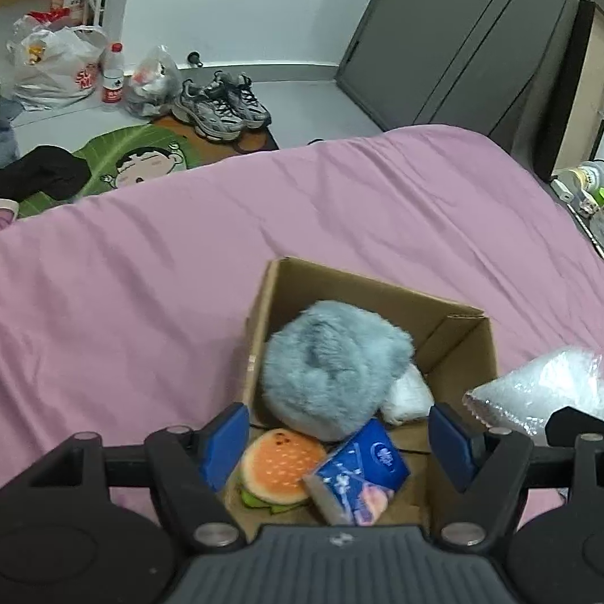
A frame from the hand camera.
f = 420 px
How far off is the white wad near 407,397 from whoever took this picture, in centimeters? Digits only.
29.2

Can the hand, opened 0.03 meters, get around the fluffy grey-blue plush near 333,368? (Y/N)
N

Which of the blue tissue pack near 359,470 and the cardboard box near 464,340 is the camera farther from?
cardboard box

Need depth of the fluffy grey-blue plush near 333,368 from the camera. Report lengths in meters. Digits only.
0.241

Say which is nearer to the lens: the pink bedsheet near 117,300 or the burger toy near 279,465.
burger toy

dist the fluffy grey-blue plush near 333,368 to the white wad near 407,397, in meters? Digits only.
0.077

